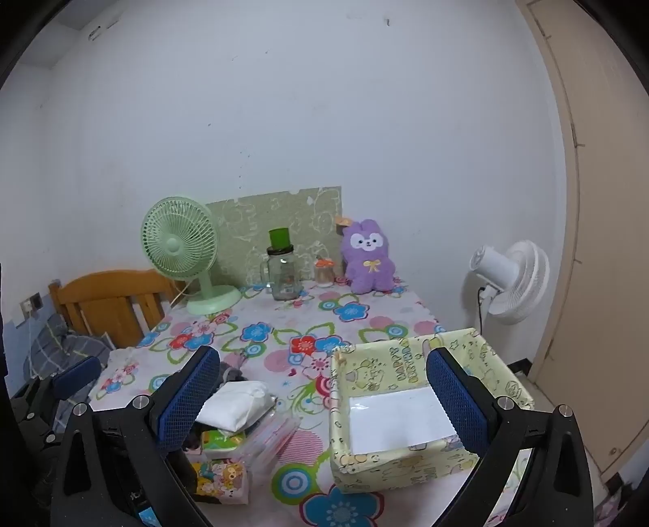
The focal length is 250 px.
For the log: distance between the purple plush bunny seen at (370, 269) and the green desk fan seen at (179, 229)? 19.2 in
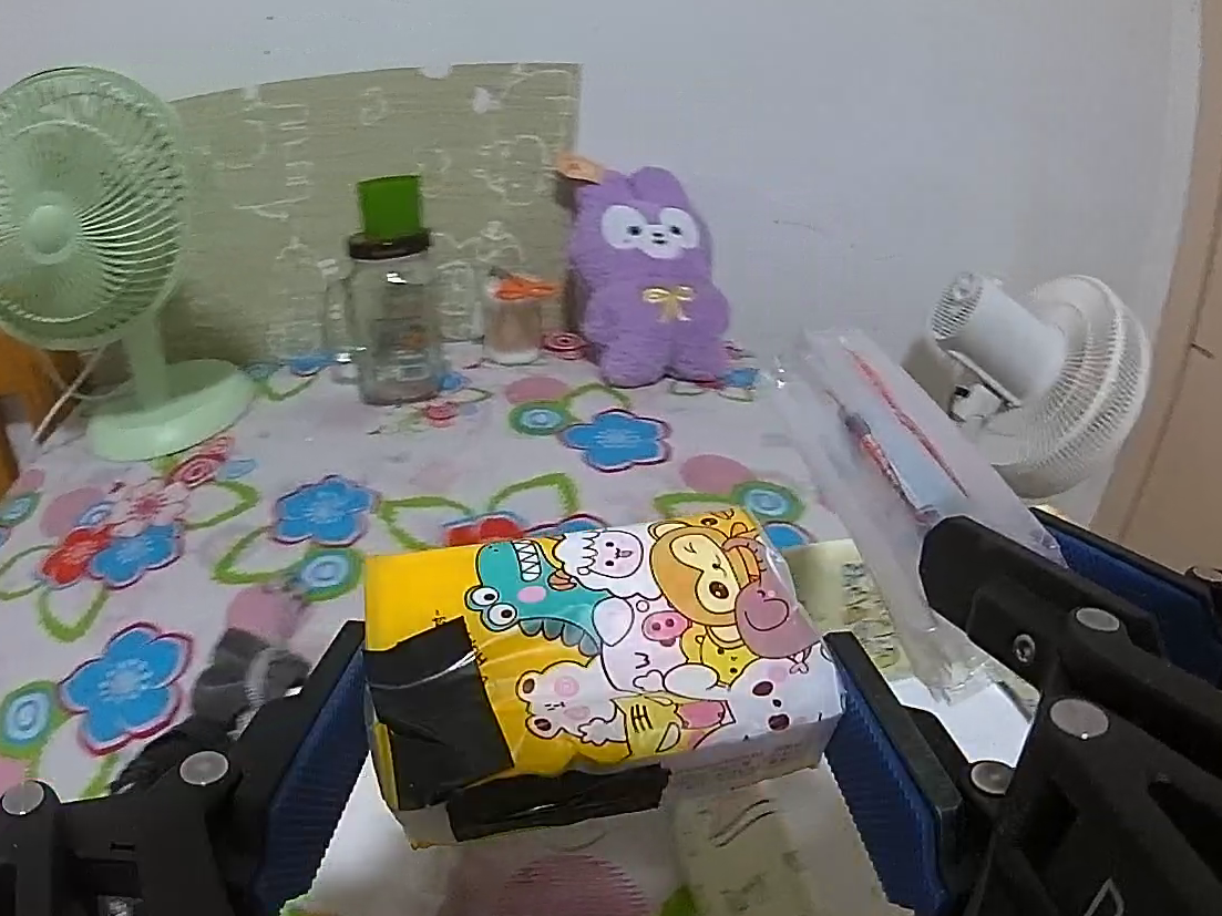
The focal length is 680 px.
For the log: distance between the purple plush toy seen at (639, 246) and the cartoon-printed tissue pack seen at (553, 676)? 21.1 in
